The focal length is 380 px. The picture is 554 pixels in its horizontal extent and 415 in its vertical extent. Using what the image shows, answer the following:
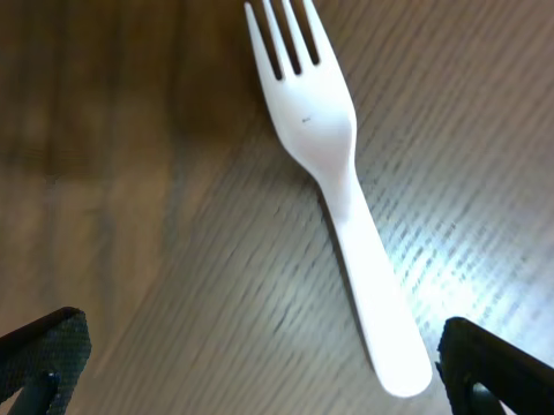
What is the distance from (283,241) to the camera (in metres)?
0.14

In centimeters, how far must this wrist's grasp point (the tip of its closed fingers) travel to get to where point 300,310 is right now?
5.7

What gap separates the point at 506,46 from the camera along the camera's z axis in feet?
0.40

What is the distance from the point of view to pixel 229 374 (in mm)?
159

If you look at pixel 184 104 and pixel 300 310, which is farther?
pixel 300 310

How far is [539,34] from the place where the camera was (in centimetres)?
12.1

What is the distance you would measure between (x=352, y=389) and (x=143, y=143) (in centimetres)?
13.4

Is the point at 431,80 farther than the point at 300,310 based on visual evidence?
No

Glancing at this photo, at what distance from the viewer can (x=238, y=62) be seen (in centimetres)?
11.8

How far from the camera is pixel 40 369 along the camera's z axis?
0.08 m

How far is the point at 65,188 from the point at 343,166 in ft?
0.32

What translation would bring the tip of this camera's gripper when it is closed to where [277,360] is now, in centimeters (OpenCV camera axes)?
(0.4, 3.0, 6.3)

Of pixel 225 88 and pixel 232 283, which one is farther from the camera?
pixel 232 283

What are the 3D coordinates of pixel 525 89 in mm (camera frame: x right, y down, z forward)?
(82, -39, 126)

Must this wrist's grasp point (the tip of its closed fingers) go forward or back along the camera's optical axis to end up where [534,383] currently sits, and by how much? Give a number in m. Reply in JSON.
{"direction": "back", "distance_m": 0.030}

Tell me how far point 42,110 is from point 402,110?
0.392ft

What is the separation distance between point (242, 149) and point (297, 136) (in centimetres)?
1.9

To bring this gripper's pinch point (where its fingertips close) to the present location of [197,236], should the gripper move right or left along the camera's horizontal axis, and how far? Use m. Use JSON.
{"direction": "left", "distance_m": 0.025}

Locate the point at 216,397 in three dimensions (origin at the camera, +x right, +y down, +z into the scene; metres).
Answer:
(-0.027, 0.083, 0.163)

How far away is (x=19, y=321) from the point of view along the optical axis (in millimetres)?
145

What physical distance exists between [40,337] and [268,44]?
3.95 inches

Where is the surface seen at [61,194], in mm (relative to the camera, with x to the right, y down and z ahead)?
(-76, -5, 129)

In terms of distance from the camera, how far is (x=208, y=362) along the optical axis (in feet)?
0.51

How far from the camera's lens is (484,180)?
0.14m

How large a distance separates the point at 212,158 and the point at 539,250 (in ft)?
0.42
